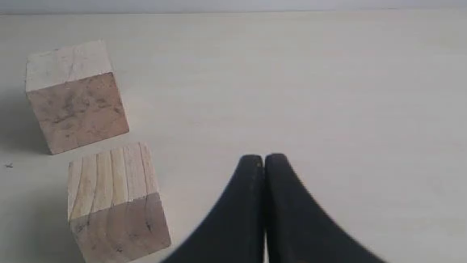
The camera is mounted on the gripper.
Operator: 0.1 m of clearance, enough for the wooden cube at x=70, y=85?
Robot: yes
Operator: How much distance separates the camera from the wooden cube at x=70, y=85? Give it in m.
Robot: approximately 0.364 m
